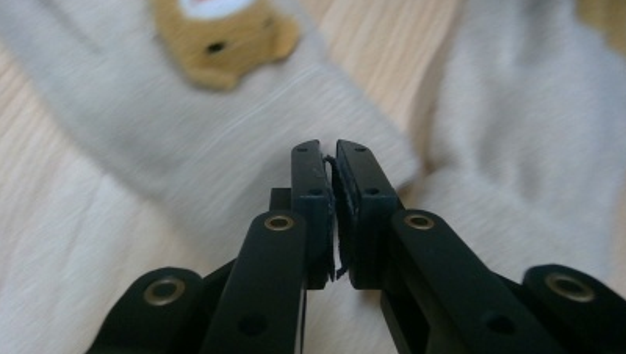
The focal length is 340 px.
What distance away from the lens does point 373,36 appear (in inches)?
5.75

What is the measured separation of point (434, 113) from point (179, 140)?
0.297 ft

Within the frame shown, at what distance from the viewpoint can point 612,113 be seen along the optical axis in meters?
0.136

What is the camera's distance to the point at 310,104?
0.104 m

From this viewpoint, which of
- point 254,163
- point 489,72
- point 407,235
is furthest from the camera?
point 489,72

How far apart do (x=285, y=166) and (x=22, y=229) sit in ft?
0.283

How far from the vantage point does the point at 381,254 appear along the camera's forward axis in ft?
0.253

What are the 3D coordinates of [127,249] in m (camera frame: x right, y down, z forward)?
(-0.061, 0.024, 0.109)

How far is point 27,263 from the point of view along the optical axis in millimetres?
103

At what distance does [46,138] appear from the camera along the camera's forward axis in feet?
0.368

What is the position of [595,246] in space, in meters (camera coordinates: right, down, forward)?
(0.101, 0.025, 0.123)

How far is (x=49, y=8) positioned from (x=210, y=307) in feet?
0.420

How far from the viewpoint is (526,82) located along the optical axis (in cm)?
12.4

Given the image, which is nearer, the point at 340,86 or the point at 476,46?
the point at 340,86

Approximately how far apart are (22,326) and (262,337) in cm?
9.8

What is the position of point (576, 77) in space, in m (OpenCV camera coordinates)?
(0.096, -0.036, 0.125)

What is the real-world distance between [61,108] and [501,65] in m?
0.160

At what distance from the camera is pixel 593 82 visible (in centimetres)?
12.8

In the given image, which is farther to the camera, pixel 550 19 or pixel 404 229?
pixel 550 19

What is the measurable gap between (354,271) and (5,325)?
10.5 centimetres

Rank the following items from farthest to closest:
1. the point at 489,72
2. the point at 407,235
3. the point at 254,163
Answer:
the point at 489,72, the point at 254,163, the point at 407,235

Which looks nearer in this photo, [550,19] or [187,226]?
[187,226]

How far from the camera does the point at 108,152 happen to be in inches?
4.34
